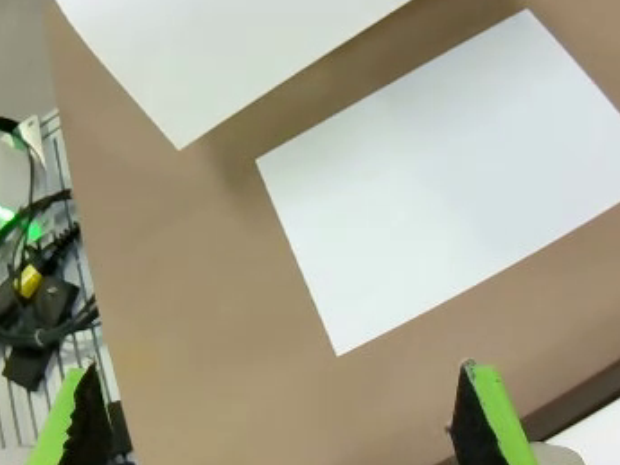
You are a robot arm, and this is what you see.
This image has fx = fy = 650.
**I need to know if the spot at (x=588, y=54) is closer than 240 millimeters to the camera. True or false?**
false

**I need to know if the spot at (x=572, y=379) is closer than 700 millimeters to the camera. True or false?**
true

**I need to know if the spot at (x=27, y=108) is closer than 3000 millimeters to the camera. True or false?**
true

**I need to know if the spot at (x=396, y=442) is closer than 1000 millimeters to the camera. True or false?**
true

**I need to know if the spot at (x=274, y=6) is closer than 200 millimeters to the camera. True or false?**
false

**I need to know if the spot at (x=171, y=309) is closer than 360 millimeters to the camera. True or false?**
false

